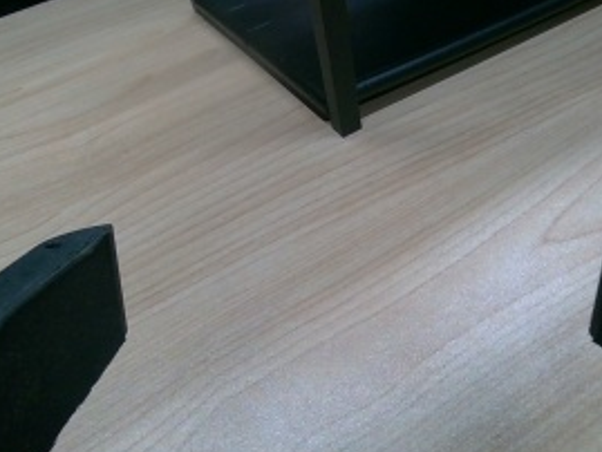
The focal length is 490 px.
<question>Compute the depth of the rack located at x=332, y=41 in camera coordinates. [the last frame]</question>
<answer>15.4 cm or so.</answer>
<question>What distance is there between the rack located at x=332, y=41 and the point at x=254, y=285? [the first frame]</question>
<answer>~8.1 cm</answer>
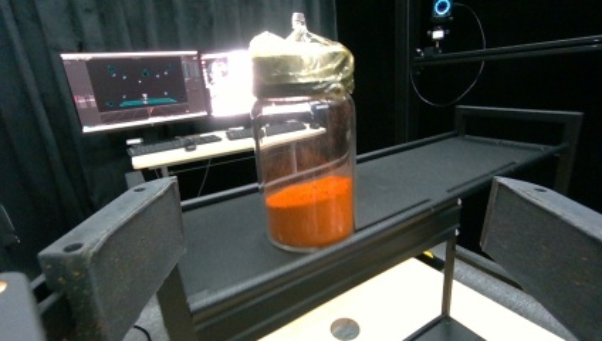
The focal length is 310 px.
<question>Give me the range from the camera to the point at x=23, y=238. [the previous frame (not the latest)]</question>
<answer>Roughly 17.3 cm from the viewpoint.</answer>
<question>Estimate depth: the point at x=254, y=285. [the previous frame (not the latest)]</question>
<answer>I'd estimate 13.9 cm.</answer>
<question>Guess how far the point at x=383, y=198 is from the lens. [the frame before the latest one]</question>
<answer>Around 15.4 cm.</answer>
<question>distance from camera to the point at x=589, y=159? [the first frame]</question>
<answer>I'd estimate 14.8 cm.</answer>
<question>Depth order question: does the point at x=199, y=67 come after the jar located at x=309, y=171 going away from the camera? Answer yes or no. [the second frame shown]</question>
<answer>Yes</answer>
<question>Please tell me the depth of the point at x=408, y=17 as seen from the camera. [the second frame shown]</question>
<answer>Estimated at 111.9 cm.</answer>
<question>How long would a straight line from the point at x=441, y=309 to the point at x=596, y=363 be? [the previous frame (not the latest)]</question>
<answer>The distance is about 3.5 cm.</answer>
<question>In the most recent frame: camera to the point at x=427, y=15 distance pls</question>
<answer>Its depth is about 112.7 cm.</answer>
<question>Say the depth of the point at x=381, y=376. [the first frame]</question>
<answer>Approximately 11.2 cm.</answer>
